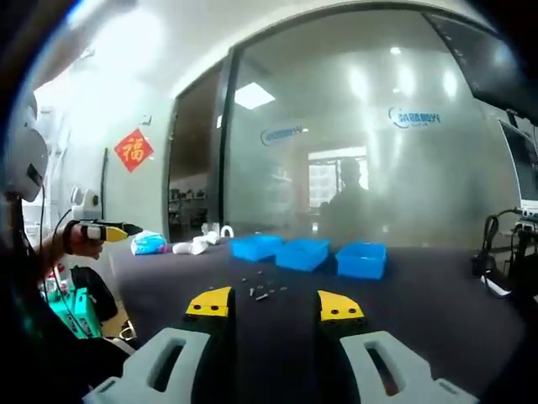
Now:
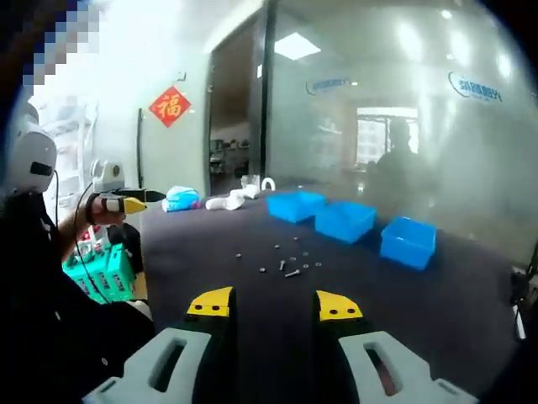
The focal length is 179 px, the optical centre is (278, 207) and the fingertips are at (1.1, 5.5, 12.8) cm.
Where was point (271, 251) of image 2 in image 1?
[240, 283]
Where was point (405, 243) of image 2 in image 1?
[358, 260]
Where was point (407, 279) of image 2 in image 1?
[365, 288]
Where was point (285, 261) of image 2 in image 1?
[253, 289]
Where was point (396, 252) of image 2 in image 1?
[351, 269]
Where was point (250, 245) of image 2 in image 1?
[220, 280]
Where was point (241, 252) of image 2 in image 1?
[213, 286]
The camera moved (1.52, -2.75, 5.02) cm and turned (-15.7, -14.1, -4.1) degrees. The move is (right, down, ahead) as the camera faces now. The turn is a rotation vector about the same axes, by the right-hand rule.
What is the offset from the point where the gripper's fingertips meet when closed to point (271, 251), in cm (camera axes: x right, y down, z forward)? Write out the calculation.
Match in image 1: (240, 283)
Lens distortion: too large to triangulate
Depth by eye ≈ 34.1 cm
Right of the camera ≈ -1.3 cm
Down from the camera ≈ 8.6 cm
From the fingertips = (right, down, depth) - fingertips = (-1.3, 8.6, 34.1) - (1.1, 5.5, 12.8) = (-2.4, 3.1, 21.3) cm
Is that point where the fingertips would close? no
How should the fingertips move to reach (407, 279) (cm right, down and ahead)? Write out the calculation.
Match in image 1: (365, 288)
Lens distortion: too large to triangulate
Depth by eye ≈ 22.8 cm
Right of the camera ≈ 22.0 cm
Down from the camera ≈ 12.4 cm
From the fingertips = (right, down, depth) - fingertips = (22.0, 12.4, 22.8) - (1.1, 5.5, 12.8) = (20.9, 6.9, 10.0) cm
Is that point where the fingertips would close? no
